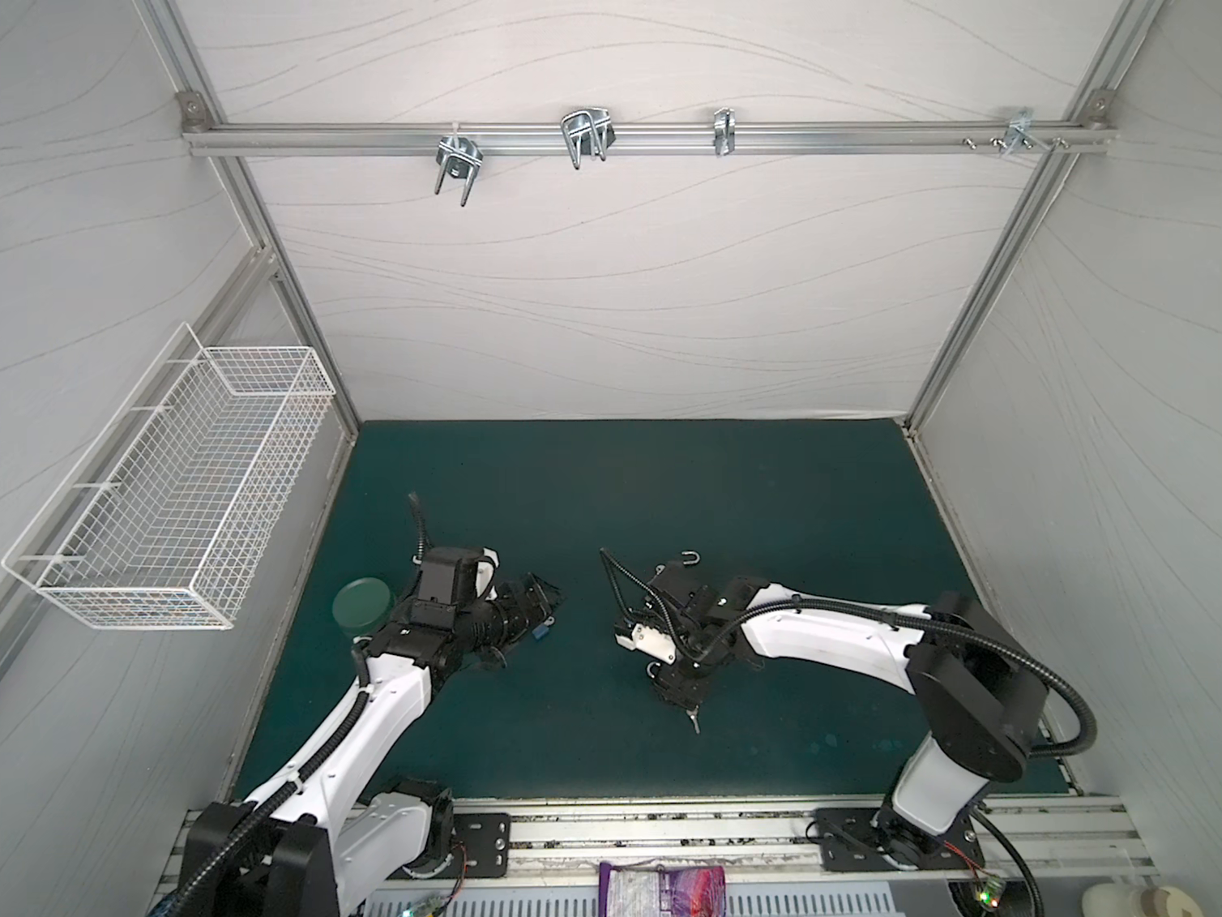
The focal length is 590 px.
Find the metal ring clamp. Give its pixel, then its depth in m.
(724, 139), 0.799 m
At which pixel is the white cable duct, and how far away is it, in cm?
(388, 914), 70.7 cm
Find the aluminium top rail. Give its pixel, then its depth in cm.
(200, 139), 78.2 cm
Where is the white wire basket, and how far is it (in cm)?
(170, 518), 69.6 cm
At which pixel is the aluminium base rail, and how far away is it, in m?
(565, 837), 0.765 m
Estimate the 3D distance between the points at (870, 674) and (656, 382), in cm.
76.6
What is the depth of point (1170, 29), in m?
0.73
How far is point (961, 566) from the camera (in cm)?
103.3
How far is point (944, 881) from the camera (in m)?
0.73
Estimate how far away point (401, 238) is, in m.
0.96
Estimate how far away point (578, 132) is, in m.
0.78
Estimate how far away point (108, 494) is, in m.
0.62
